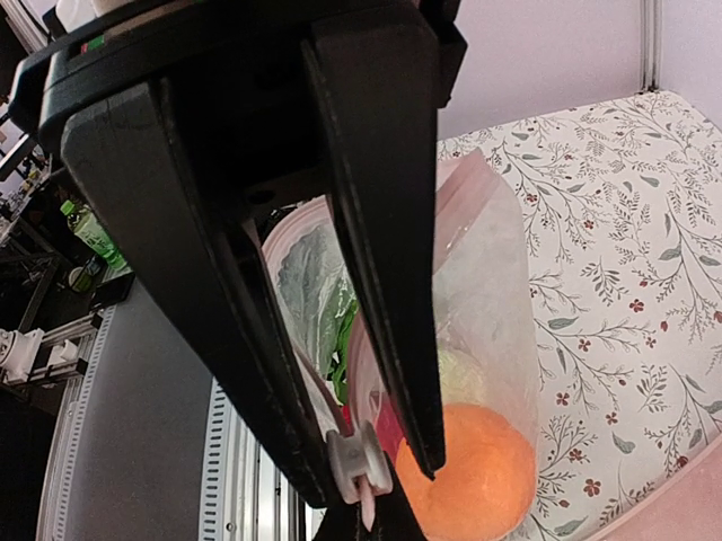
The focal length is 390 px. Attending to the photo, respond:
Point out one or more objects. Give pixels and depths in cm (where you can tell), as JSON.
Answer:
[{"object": "pink zipper strip", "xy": [457, 198]}, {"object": "slider", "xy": [361, 461], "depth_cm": 8.2}]

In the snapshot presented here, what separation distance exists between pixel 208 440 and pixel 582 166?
0.644 m

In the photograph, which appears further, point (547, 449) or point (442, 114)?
point (442, 114)

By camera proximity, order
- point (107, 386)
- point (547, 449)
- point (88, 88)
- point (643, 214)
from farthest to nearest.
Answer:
point (107, 386)
point (643, 214)
point (547, 449)
point (88, 88)

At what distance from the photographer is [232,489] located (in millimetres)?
383

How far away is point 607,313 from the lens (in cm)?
35.5

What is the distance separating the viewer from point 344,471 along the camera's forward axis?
0.075m

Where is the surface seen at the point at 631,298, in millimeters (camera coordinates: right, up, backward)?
(296, -33, -352)

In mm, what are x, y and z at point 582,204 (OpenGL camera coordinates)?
(292, 85, -450)

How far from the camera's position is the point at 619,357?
322 millimetres

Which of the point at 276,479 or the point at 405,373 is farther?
the point at 276,479

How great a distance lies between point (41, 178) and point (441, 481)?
4081mm

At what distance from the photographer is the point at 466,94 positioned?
0.616 metres

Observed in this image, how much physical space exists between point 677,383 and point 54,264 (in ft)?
13.854

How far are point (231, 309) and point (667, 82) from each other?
0.848m

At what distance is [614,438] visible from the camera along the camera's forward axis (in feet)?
0.918

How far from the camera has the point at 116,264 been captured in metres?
0.790

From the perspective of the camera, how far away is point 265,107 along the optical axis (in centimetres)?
6.5
